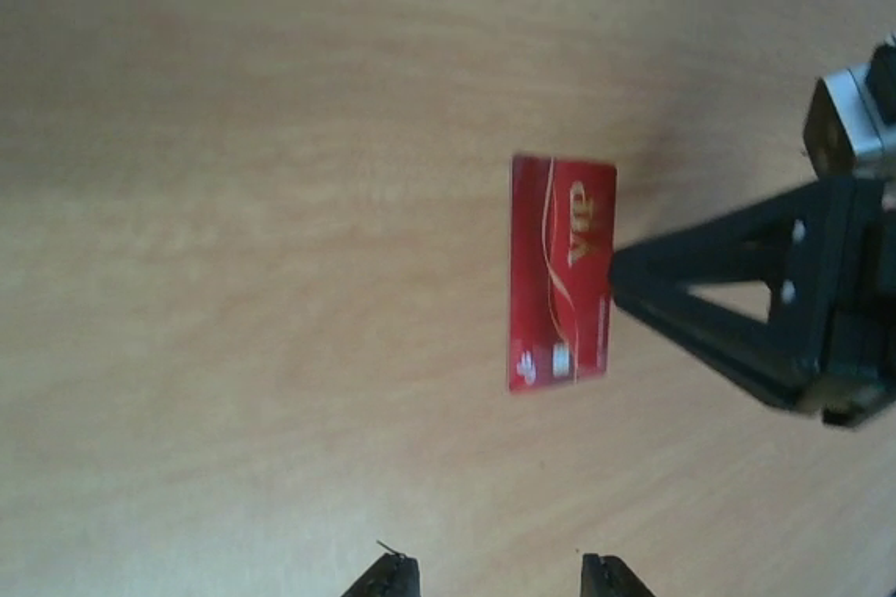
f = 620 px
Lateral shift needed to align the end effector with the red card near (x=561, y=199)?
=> right 21 mm
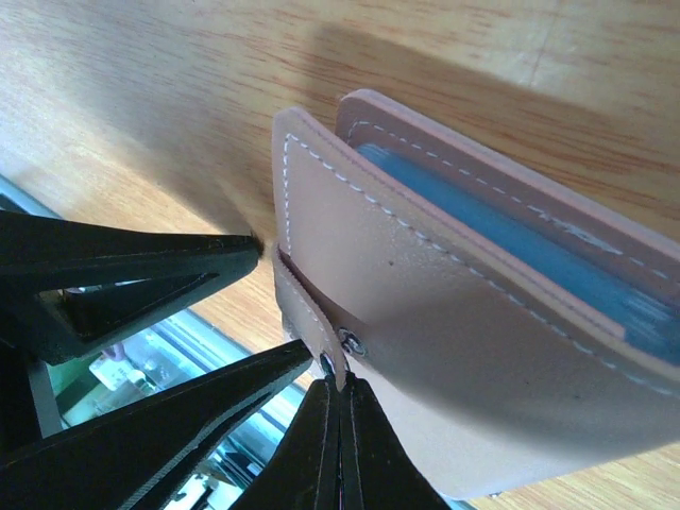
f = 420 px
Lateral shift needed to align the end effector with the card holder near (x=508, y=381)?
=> right 26 mm
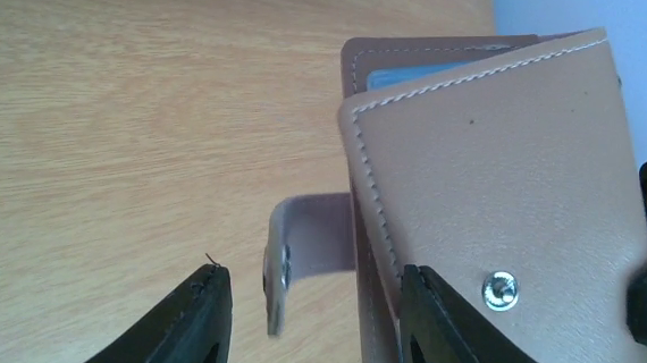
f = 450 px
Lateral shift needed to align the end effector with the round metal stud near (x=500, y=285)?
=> right 41 mm
